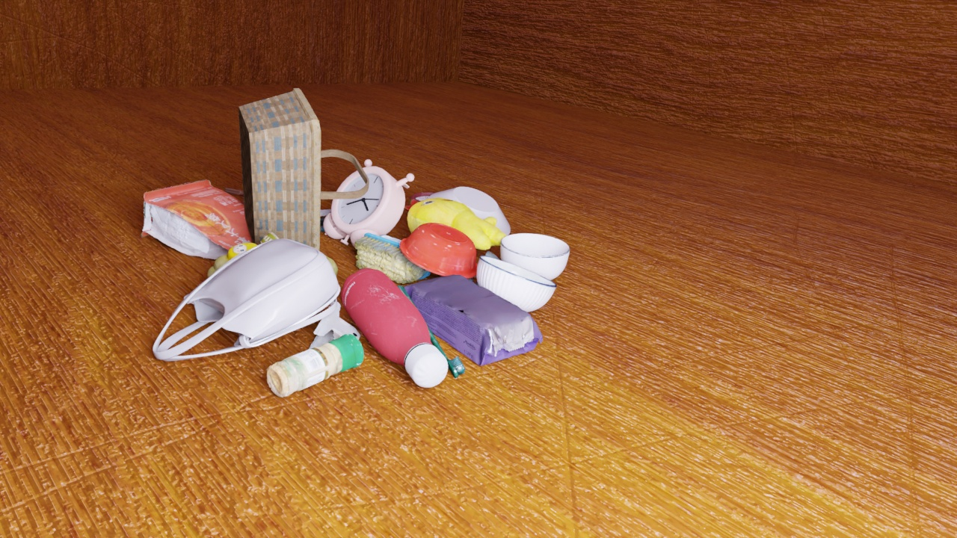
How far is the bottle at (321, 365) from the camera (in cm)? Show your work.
Edge pixels: (267, 385), (362, 346)
Actual size across the line of sight: about 11.7 cm
Size in the image = sqrt((362 - 267)^2 + (385 - 346)^2) = 103 px
Focal length: about 690 px
Distance = focal length * actual size / size in the image = 690 * 11.7 / 103 = 78.4 cm
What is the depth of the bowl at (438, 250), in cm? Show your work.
Edge pixels: (400, 241), (476, 260)
Actual size across the line of sight: about 12.2 cm
Size in the image = sqrt((476 - 400)^2 + (260 - 241)^2) = 78 px
Distance = focal length * actual size / size in the image = 690 * 12.2 / 78 = 107.9 cm
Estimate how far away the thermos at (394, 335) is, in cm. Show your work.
Edge pixels: (350, 274), (440, 383)
Actual size across the line of sight: about 17.5 cm
Size in the image = sqrt((440 - 350)^2 + (383 - 274)^2) = 141 px
Distance = focal length * actual size / size in the image = 690 * 17.5 / 141 = 85.6 cm
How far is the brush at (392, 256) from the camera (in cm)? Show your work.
Edge pixels: (354, 243), (430, 274)
Actual size across the line of sight: about 13.2 cm
Size in the image = sqrt((430 - 354)^2 + (274 - 243)^2) = 82 px
Distance = focal length * actual size / size in the image = 690 * 13.2 / 82 = 111.1 cm
